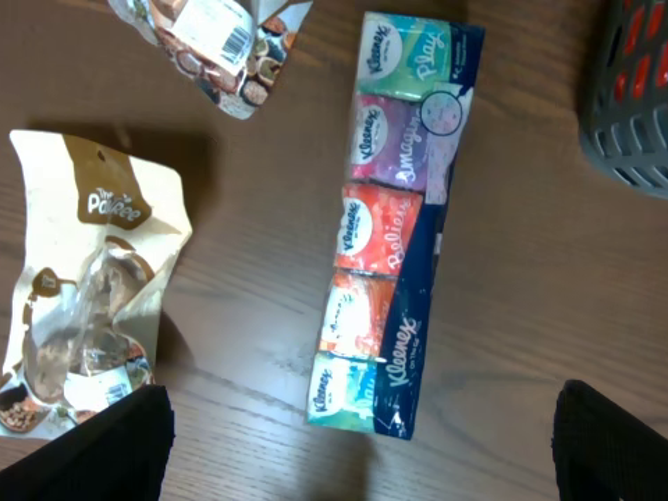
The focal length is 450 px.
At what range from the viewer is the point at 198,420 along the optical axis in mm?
359

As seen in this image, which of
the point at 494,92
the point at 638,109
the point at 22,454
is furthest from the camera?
the point at 22,454

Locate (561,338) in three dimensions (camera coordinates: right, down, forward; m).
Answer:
(0.173, 0.067, 0.342)

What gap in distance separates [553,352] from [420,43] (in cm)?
24.4

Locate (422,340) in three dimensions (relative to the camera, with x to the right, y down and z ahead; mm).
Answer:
(56, 57, 286)

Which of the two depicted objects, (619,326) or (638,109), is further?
(619,326)

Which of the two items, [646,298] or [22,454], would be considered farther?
[22,454]

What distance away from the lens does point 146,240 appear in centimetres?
30.5

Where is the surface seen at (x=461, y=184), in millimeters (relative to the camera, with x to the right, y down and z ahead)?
(95, -49, 335)

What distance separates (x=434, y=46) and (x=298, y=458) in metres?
0.314

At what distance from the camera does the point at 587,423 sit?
0.077 metres

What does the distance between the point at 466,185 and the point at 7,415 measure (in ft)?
1.272

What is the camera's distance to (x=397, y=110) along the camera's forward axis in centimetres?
27.3

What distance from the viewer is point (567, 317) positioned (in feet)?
1.117

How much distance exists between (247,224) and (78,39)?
187 mm

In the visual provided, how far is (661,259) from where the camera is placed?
1.097 ft

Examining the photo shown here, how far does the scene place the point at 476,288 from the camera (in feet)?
1.119

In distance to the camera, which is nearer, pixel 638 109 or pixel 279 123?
pixel 638 109

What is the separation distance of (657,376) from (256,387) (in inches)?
12.16

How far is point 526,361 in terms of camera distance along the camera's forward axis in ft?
1.130

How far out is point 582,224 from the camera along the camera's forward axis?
0.334m

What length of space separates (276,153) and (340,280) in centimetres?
11.7

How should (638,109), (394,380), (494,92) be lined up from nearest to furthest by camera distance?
(638,109), (394,380), (494,92)
